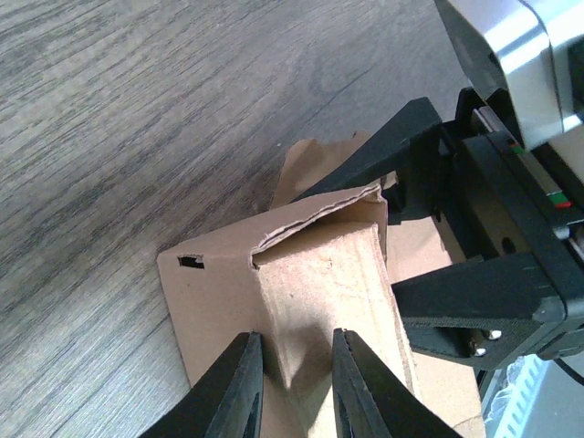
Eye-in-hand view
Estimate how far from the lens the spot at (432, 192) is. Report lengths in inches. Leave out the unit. 6.7
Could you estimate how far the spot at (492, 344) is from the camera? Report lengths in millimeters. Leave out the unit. 123
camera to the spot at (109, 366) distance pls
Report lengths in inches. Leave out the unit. 5.9
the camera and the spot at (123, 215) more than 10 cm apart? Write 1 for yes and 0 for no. 1
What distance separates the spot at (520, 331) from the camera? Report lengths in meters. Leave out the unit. 0.107
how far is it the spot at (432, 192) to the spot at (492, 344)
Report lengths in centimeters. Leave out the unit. 7.4
